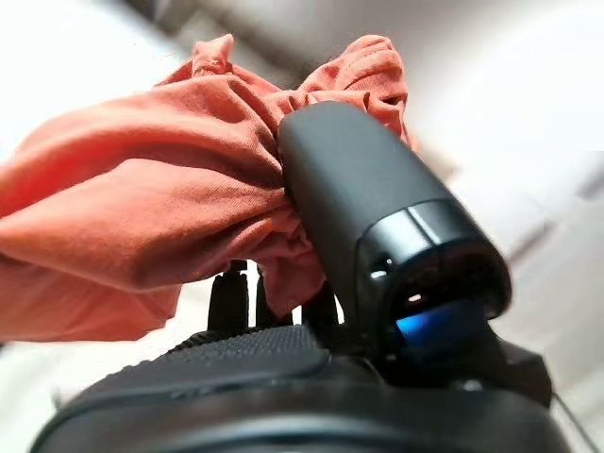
Query: Depth of the spot at pixel column 452, row 321 from the viewer?
Result: About 5.3 centimeters.
